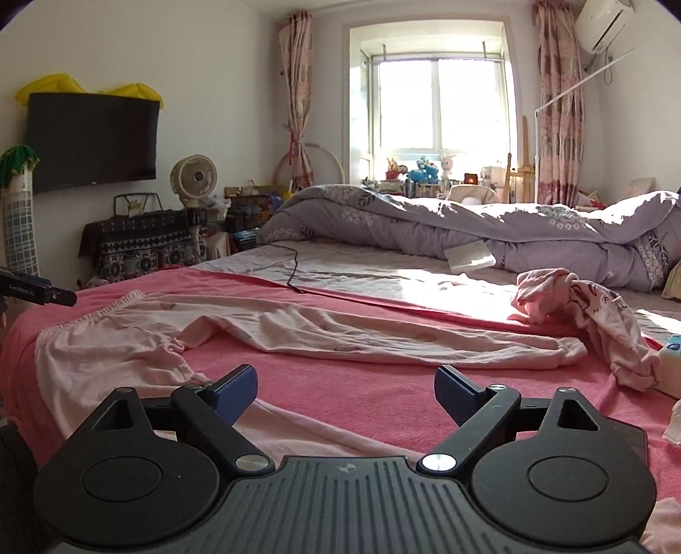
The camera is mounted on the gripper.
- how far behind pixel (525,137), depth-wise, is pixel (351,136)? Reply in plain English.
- From the viewpoint, pixel (351,136) is farther than pixel (525,137) by approximately 1.9 ft.
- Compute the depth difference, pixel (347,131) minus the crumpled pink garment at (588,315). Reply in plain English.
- The range offset of pixel (347,131) beyond the crumpled pink garment at (588,315) is 6.9 ft.
